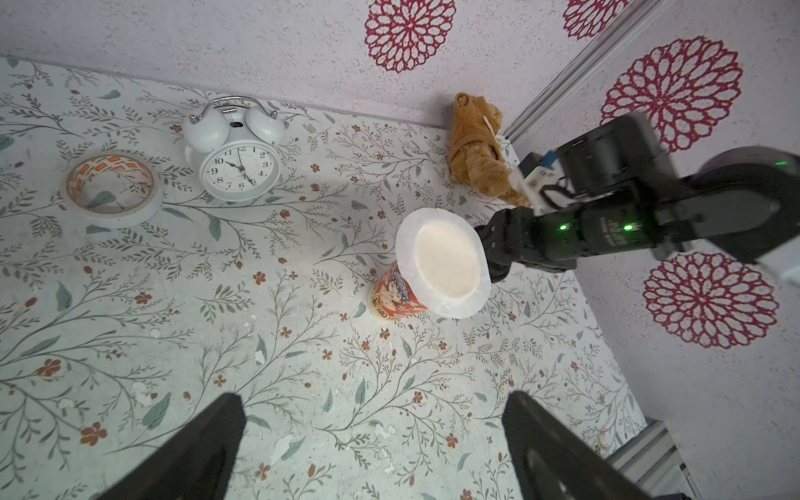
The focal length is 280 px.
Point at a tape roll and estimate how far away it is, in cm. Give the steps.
Pixel: (112, 190)
Edges: (112, 151), (112, 228)
Apparent span = 228 - 151 = 77 px
True span ≈ 9.7 cm
Depth = focal length · true span / apparent span = 280 · 9.7 / 77 = 35.3 cm
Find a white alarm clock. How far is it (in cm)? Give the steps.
Pixel: (231, 136)
Edges: (185, 152), (275, 145)
Apparent span = √((275 - 185)² + (152 - 145)²) = 90 px
True span ≈ 10.8 cm
Depth = focal length · true span / apparent span = 280 · 10.8 / 90 = 33.6 cm
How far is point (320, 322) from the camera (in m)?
0.389
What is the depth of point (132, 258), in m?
0.335
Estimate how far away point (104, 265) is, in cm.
32.2
